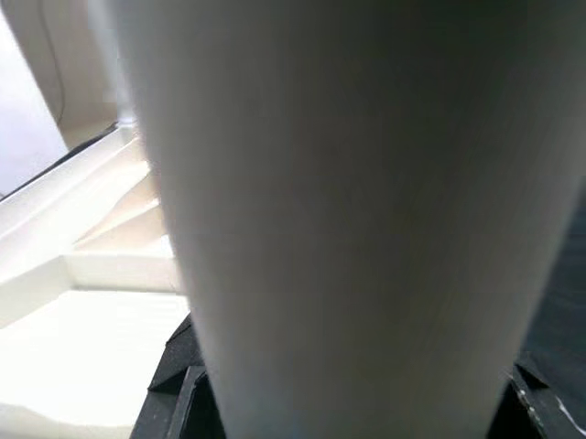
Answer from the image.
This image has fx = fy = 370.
Input: What depth would a depth sensor at the camera report for the spot at (219, 272) (mm)?
Output: 52 mm.
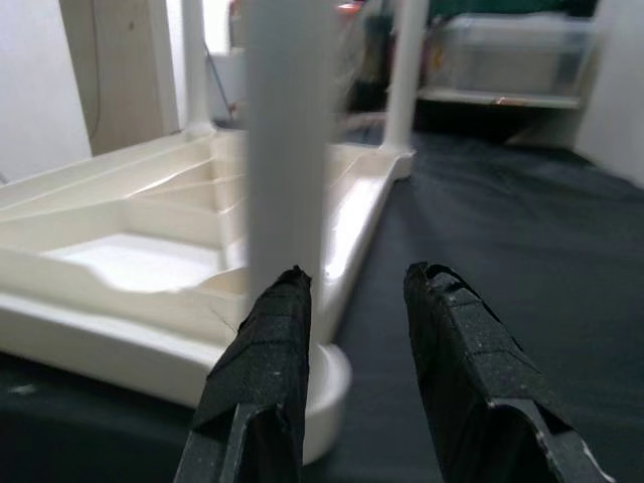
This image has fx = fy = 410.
Input: What depth would a depth sensor at the camera report for the spot at (397, 68) (mm)?
Output: 548 mm.
